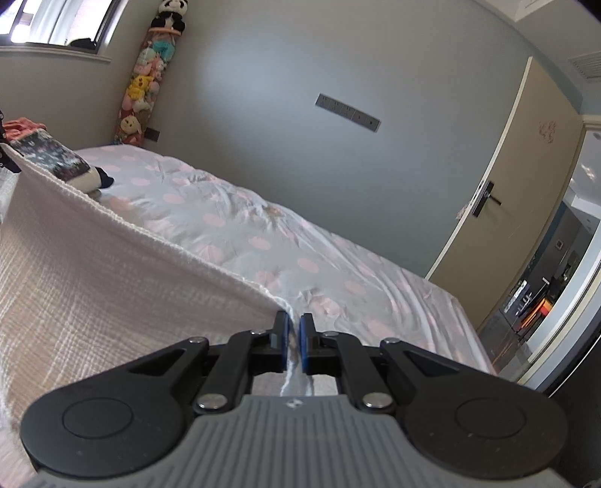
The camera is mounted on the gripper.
- the surface at (467,247) camera distance: 162 cm
- camera-nearest of the surface at (283,33) and the surface at (280,249): the surface at (280,249)
- the surface at (186,131) compared to the surface at (286,50), nearer: the surface at (286,50)
- the surface at (186,131) distance from the surface at (286,50): 94 cm
- spatial distance the surface at (210,21) to the surface at (287,189): 146 cm
